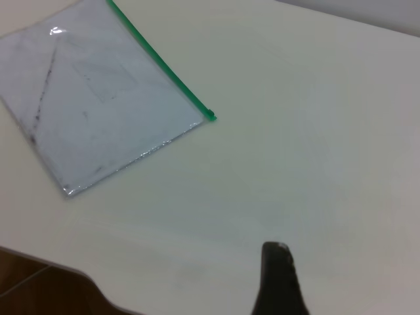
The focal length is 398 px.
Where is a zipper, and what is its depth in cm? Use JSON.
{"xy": [165, 68], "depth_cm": 62.6}
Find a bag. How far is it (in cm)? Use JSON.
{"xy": [106, 98], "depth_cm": 58.6}
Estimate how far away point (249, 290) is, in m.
0.460
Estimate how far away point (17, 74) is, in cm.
59.3
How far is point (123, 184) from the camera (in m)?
0.516
